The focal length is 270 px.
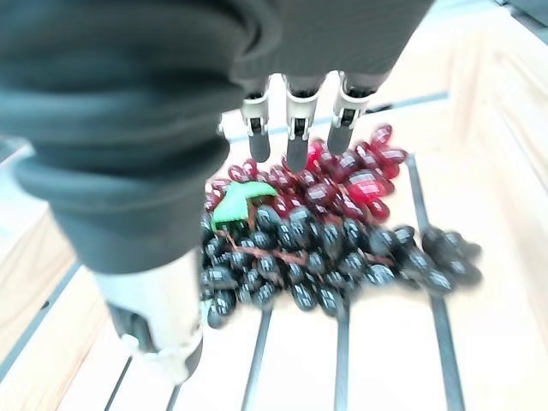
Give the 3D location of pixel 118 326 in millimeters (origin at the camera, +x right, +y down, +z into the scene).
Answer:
(-37, 28, 70)

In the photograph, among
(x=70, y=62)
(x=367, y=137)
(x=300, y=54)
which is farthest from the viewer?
(x=367, y=137)

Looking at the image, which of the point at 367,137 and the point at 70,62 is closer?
the point at 70,62

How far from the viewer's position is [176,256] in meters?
0.06

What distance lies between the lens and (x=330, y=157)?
255 millimetres

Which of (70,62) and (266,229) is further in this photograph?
(266,229)

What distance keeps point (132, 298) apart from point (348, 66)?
83 millimetres

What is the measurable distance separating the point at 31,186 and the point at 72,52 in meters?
0.03

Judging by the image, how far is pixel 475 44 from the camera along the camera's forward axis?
225mm

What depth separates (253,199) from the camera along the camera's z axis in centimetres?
25.5

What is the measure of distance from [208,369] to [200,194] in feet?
0.67

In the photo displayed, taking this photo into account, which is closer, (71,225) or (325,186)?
(71,225)

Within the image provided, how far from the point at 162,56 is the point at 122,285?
0.05m

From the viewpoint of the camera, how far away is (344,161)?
0.25m

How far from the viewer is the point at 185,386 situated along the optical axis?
215 millimetres

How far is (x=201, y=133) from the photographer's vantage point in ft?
0.18

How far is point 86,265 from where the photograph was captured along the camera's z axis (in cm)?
6.1

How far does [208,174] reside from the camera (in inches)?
2.26

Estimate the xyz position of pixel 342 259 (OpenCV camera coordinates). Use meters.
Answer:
(0.063, 0.032, 0.213)

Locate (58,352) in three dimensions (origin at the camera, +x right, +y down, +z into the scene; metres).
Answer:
(-0.186, 0.123, 0.250)

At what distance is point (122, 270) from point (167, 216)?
0.66 inches

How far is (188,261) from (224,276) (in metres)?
0.17

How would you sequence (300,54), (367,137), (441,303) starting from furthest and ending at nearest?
1. (367,137)
2. (441,303)
3. (300,54)
